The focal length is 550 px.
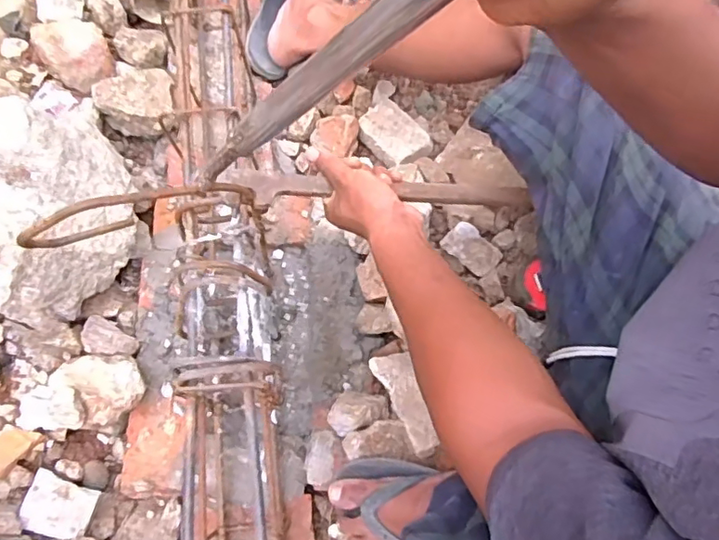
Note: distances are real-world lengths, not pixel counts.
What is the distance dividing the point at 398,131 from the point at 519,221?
0.715ft

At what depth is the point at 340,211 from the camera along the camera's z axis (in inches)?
21.98

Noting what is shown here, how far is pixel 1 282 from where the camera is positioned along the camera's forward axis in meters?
0.596

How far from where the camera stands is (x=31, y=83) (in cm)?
74.3

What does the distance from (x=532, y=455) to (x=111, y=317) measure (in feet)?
1.918

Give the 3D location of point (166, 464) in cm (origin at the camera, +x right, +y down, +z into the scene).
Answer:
(-23.6, 23.6, 65.7)

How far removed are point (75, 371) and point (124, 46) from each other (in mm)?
480

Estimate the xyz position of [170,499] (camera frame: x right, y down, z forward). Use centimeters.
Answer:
(-22.5, 27.2, 63.9)

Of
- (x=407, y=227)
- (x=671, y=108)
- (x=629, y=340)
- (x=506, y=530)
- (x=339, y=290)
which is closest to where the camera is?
(x=506, y=530)

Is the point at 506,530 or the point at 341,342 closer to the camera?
the point at 506,530

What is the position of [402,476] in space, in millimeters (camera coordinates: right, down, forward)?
(46, 230, 618)

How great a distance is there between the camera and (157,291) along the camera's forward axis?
0.721 meters

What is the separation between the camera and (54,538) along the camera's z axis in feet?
1.932

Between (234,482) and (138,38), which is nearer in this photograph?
(234,482)

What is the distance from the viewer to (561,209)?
1.715 ft

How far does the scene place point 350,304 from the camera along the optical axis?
0.739 meters

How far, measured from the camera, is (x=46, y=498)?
587 millimetres

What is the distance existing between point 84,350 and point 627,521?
0.610m

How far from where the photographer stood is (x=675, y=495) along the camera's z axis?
9.26 inches

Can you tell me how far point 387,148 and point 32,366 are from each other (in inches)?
21.42

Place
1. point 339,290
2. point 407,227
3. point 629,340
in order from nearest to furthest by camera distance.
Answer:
point 629,340
point 407,227
point 339,290

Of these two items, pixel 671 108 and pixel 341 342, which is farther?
pixel 341 342

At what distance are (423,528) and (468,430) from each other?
0.222 ft
